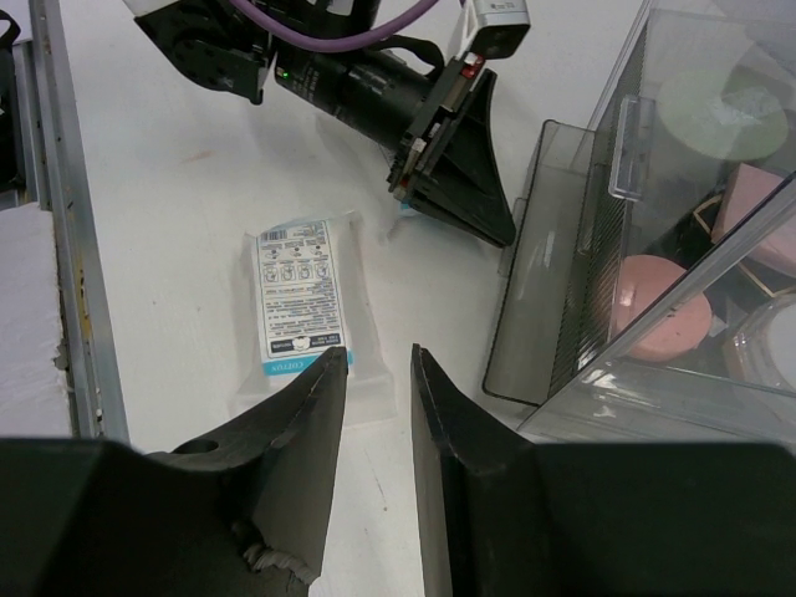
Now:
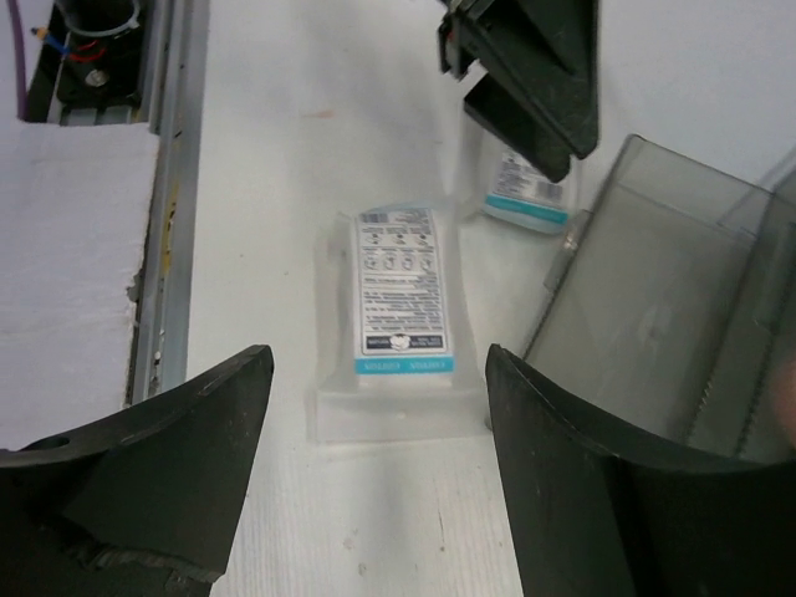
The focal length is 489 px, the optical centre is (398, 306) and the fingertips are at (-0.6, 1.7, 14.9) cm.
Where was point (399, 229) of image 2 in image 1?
[297, 243]
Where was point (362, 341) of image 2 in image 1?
[267, 346]
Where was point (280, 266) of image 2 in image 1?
[192, 302]
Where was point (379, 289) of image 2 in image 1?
[280, 298]
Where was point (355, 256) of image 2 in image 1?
[256, 272]
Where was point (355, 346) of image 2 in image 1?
[261, 352]
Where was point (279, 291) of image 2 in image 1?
[196, 323]
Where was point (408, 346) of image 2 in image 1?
[309, 346]
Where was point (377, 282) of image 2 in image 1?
[277, 293]
